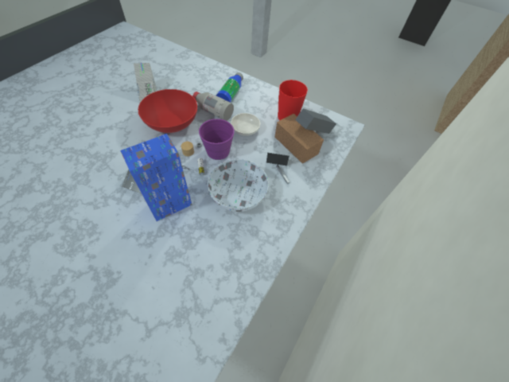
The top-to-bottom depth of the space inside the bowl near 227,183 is 4.2 cm.
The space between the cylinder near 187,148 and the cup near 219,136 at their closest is 3.0 cm.
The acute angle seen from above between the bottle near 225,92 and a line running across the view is 69 degrees.
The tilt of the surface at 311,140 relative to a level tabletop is 1 degree.
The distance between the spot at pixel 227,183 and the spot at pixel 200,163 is 9.2 cm.
